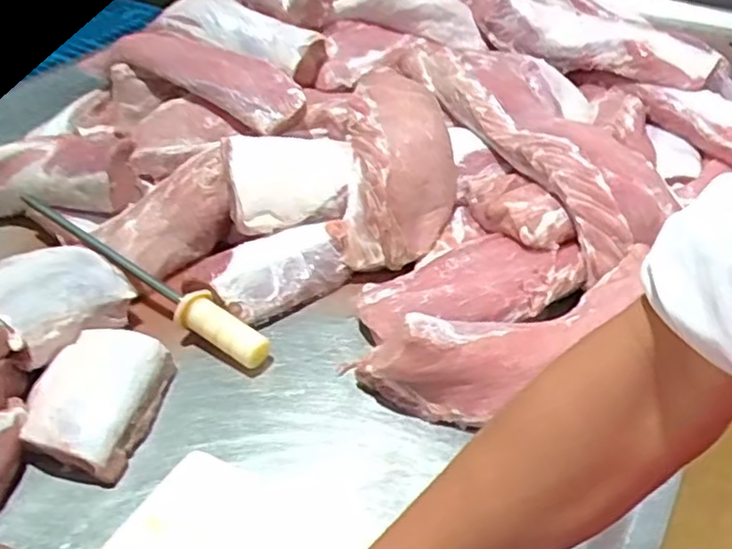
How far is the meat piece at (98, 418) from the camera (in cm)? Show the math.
Opposite edges: (130, 329), (57, 476)
Actual size ≈ 15.7 cm
Size in the image = sqrt((130 - 57)^2 + (476 - 329)^2) = 164 px
Focal length ≈ 690 px
Distance from the camera = focal length * actual size / size in the image = 690 * 15.7 / 164 = 66.1 cm
